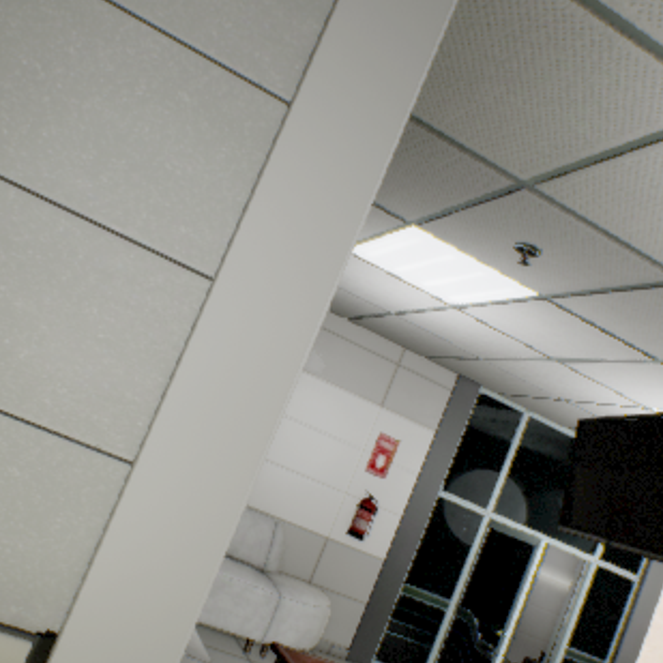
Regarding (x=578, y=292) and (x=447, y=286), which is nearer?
(x=578, y=292)

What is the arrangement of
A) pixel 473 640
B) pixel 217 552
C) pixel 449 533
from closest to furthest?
pixel 217 552, pixel 473 640, pixel 449 533

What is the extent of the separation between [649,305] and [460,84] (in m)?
1.98

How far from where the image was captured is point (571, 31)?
2.24m

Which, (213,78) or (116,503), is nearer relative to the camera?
(116,503)

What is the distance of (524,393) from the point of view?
7.41 m

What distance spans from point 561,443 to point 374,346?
265 centimetres

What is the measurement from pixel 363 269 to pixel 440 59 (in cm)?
283

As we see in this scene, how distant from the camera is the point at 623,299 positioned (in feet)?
13.4

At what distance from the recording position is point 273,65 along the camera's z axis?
175 centimetres

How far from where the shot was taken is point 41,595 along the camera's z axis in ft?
4.90

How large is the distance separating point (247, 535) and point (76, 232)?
5.47 metres

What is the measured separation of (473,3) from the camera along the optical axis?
2.26 metres

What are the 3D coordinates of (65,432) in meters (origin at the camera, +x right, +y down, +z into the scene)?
(-0.62, 0.24, 1.53)

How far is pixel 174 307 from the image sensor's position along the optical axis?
5.36 ft

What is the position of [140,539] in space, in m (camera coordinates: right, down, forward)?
(-0.46, 0.49, 1.56)

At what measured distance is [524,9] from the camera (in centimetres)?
222

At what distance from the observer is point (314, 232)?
1748mm

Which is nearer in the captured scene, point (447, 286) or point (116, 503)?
point (116, 503)

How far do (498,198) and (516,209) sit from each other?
11 centimetres

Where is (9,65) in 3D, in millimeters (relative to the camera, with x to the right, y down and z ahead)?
(-733, -600, 1505)

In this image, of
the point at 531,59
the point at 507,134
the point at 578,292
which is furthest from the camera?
the point at 578,292

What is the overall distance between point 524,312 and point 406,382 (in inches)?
110
